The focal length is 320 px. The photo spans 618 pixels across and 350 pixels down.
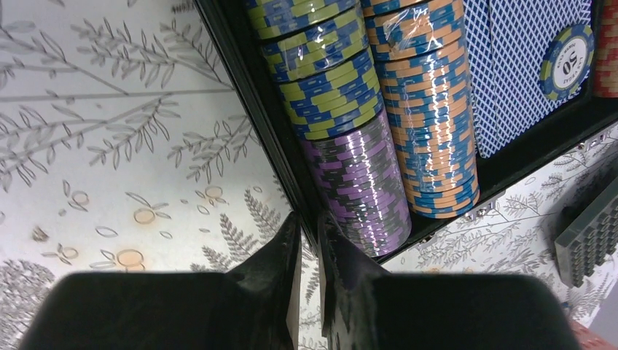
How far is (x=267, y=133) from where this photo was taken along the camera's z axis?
124mm

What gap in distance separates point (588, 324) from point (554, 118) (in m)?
0.407

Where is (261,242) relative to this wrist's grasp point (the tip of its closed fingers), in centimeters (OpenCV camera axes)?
(-2.8, 1.8, 3.0)

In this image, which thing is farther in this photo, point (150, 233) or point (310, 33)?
point (150, 233)

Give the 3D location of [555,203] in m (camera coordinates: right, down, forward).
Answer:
(0.218, 0.023, 0.279)

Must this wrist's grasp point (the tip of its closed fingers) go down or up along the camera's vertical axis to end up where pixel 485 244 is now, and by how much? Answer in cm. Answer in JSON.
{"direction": "down", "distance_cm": 3.7}

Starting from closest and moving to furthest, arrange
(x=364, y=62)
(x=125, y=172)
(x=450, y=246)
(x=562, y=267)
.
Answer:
(x=364, y=62)
(x=125, y=172)
(x=450, y=246)
(x=562, y=267)

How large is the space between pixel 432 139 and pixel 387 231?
0.148 ft

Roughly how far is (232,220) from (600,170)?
330mm

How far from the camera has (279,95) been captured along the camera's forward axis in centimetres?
11.6

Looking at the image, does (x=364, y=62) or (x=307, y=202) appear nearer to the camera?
(x=364, y=62)

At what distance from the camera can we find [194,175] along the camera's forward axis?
151 mm

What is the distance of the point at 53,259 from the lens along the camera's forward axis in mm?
141

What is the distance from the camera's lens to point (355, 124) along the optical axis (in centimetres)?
11.6

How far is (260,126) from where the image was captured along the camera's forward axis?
0.407 feet

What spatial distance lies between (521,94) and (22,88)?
227 mm

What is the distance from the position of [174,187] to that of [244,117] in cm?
4.7

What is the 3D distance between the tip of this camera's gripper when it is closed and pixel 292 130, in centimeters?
4.5

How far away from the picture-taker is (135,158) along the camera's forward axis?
0.138m

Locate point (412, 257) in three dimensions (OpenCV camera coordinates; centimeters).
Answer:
(7.4, 5.8, 23.3)

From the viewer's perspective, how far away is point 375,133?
0.122 m

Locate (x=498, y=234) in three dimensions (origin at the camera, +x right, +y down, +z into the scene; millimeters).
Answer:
(157, 47, 263)

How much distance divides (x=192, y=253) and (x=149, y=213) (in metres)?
0.032

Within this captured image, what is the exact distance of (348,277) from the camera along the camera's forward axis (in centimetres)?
7.3

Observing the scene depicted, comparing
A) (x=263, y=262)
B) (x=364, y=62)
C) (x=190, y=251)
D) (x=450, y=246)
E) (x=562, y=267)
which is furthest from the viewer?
(x=562, y=267)

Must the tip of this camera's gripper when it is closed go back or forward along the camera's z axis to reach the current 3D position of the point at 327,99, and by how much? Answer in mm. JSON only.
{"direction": "back", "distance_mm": 39}

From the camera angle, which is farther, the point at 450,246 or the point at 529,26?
the point at 450,246
